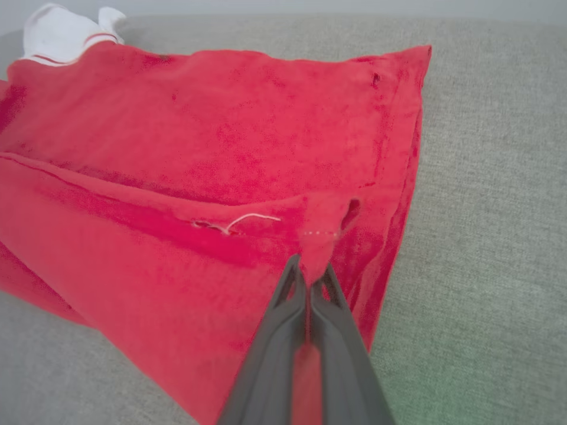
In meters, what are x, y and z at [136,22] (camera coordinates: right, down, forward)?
(-0.159, -0.206, 0.322)

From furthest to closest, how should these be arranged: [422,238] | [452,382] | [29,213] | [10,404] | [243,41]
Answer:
[243,41]
[29,213]
[10,404]
[422,238]
[452,382]

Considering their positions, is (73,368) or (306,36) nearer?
(73,368)

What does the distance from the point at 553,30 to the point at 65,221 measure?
0.36m

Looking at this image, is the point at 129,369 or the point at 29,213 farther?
the point at 29,213

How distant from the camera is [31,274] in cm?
19.1

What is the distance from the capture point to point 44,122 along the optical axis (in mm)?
249

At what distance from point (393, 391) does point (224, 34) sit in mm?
295

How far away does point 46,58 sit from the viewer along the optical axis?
0.29m

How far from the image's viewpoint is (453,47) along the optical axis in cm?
19.7

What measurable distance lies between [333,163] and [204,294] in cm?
9.9

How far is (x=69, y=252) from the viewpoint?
17.9 cm

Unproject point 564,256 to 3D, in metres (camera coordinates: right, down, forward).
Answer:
(0.128, 0.020, 0.122)

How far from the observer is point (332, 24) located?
24.1 centimetres

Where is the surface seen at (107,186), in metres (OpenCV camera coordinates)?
(-0.109, -0.016, 0.187)

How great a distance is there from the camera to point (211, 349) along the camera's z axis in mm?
138

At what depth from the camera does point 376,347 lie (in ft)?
0.42

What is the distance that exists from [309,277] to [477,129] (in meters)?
0.14

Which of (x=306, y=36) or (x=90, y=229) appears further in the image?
(x=306, y=36)

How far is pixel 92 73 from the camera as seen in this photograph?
25.9 cm

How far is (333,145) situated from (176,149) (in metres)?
0.10

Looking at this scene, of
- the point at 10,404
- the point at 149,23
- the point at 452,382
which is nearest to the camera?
the point at 452,382

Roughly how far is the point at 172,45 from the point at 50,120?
0.12 meters
